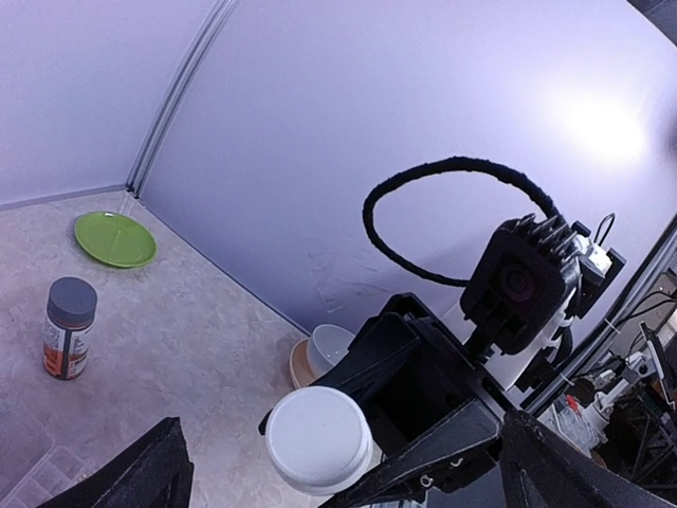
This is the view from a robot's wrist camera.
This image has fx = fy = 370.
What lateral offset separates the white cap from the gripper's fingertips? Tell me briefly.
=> From here, 0.7 centimetres left.
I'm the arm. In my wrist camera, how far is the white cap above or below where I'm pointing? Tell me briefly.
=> About 0.2 centimetres up.
